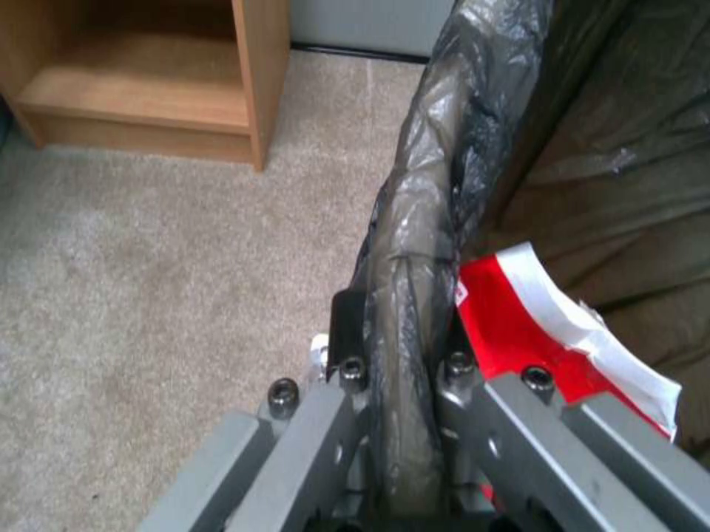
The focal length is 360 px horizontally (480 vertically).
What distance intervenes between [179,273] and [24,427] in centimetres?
22.3

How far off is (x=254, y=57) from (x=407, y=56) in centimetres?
43.2

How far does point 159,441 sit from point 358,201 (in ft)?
1.338

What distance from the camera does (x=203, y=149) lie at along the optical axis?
657mm

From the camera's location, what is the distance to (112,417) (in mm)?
441

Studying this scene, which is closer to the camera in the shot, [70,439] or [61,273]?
[70,439]

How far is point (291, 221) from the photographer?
612mm

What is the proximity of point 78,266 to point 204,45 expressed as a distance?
394 millimetres

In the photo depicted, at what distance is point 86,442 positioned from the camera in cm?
42.5

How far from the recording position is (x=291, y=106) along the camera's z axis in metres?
0.761

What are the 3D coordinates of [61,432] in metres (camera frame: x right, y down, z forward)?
(-0.352, 0.149, 0.427)

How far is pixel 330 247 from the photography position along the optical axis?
593 mm

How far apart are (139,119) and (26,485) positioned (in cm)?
42.6

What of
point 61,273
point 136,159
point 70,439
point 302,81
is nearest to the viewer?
point 70,439

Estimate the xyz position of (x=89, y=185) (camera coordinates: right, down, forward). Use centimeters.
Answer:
(-45.4, -10.5, 61.2)

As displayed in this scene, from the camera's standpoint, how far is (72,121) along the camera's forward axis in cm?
61.7

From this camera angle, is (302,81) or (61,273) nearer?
(61,273)

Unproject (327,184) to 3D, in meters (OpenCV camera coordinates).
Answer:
(-0.050, -0.114, 0.662)

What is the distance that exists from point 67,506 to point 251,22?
529 millimetres

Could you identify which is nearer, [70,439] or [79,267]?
[70,439]

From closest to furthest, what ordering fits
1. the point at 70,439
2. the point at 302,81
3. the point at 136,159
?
the point at 70,439
the point at 136,159
the point at 302,81

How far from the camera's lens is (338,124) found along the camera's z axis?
0.747 metres

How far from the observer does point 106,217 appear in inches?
22.98
